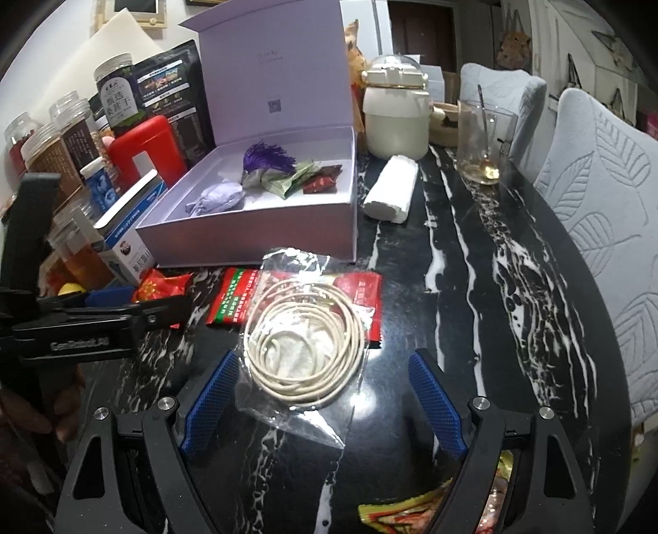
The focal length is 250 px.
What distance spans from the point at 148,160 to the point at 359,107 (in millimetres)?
298

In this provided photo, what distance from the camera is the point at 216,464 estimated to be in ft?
0.38

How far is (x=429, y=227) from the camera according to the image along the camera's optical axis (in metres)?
0.23

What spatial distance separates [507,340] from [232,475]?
202 mm

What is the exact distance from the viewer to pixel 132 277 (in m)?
0.22

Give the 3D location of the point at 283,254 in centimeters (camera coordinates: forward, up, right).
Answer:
(19.3, 2.0, -3.0)

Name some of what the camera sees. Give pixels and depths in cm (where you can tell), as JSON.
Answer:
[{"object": "white roll", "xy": [391, 189], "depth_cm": 24.5}, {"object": "glass", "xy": [485, 140]}]

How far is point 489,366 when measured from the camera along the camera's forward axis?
134mm

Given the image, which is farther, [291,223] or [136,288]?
[136,288]

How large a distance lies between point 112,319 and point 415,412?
6.83 inches

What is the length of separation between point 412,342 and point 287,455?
4.16 inches

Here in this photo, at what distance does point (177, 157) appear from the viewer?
11.30 inches

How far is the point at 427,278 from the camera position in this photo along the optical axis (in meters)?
0.19

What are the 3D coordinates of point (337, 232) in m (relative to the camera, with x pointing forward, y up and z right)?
(0.188, 0.036, 0.011)

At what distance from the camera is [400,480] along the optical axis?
0.10m

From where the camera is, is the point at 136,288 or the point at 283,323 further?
the point at 136,288

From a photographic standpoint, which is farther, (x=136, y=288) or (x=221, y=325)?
(x=136, y=288)

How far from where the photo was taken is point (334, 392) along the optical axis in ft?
0.43
